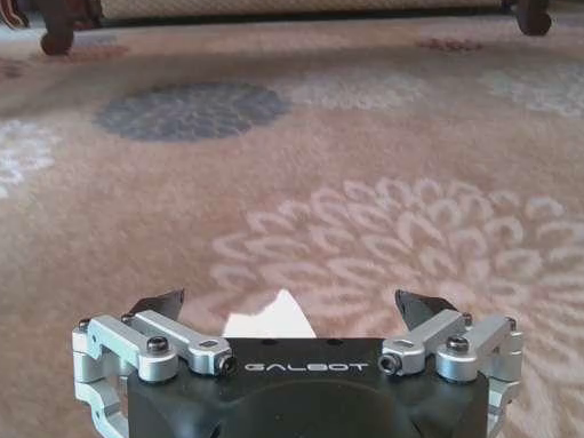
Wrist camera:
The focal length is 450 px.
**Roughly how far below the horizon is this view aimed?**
32°.

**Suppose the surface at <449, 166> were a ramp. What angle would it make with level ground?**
0°.

